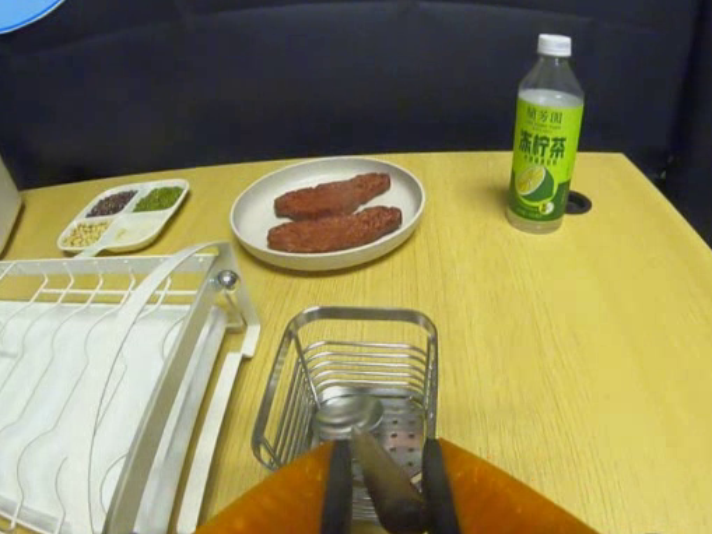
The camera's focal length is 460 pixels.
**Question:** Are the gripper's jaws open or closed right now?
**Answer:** The jaws look nearly closed, holding the handle of a metal utensil.

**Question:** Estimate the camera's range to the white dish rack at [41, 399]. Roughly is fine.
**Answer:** 0.27 meters

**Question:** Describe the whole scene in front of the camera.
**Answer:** A metal wire basket sits near the gripper, with a white rack to its left. Behind them are a divided tray of small beans or grains, a pale plate with two reddish-brown pieces that look like meat, and a clear bottle with a green label. A dark backdrop runs along the far edge.

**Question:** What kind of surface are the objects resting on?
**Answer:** They are on a light yellowish wood-grain tabletop.

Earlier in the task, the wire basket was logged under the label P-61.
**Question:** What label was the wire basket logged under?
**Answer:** The wire basket was logged under P-61.

